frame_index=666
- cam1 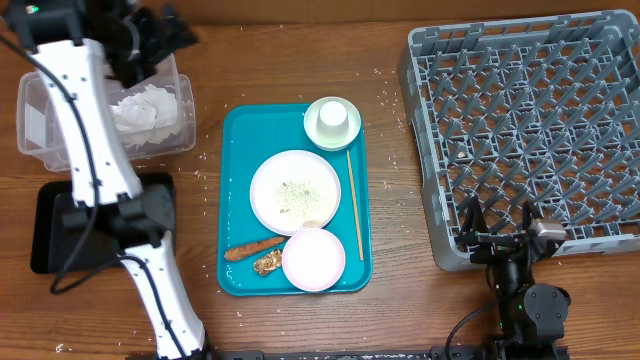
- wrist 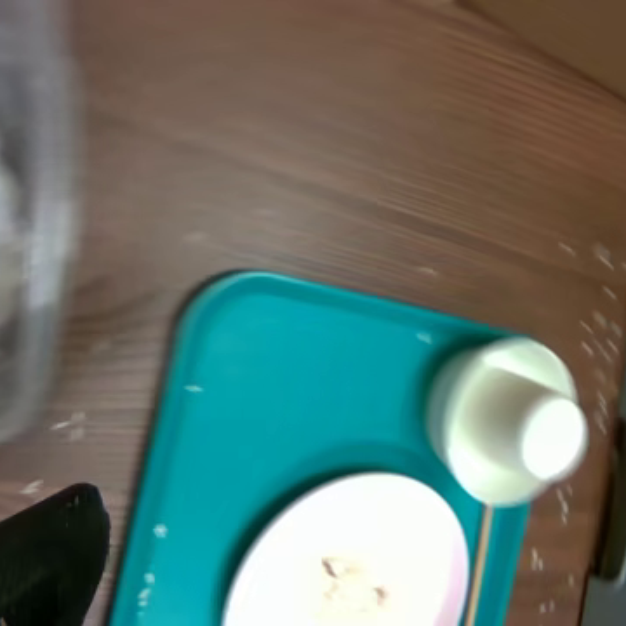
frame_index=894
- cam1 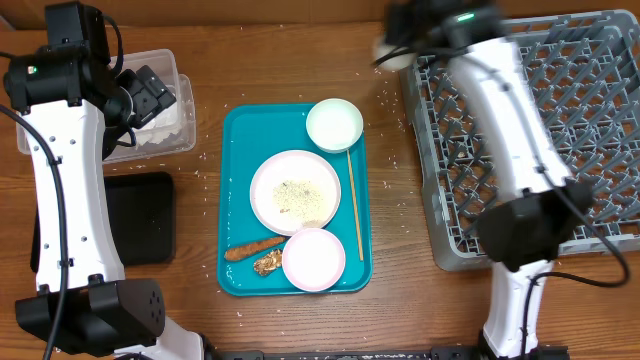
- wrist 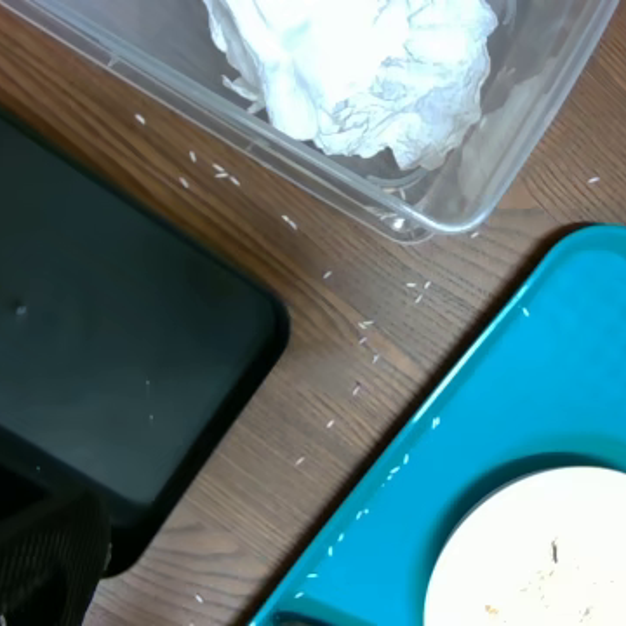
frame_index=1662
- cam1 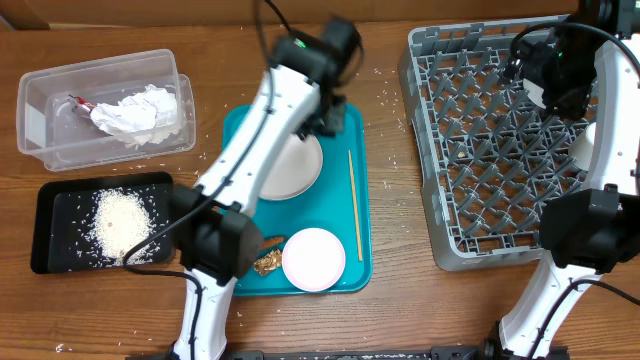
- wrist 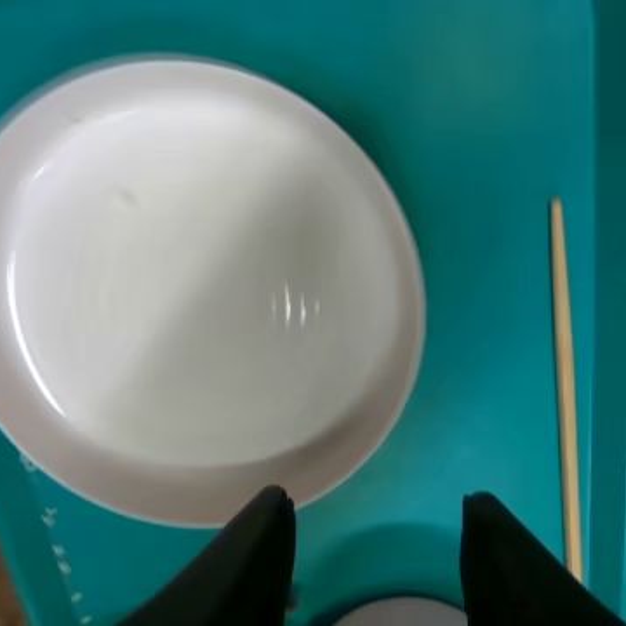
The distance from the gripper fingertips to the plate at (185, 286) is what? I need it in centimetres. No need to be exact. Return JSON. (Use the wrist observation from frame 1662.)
{"estimate_cm": 17}
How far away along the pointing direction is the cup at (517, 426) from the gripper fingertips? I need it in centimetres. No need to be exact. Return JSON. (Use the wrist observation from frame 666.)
{"estimate_cm": 23}
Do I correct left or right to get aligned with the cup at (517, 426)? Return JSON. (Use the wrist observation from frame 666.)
{"estimate": "right"}
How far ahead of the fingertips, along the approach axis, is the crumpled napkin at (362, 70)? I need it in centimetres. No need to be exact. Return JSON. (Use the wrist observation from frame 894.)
{"estimate_cm": 25}
